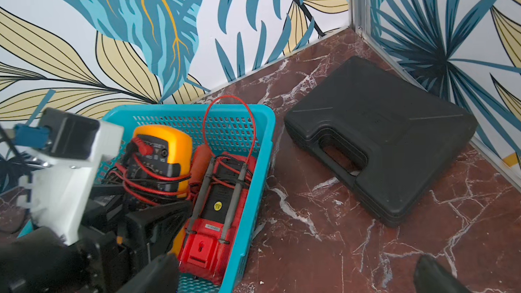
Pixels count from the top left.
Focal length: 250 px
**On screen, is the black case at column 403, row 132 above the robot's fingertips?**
yes

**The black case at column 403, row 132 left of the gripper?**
no

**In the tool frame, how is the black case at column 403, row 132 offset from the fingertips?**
6.2 inches to the right, then 3.0 inches down, then 9.9 inches forward

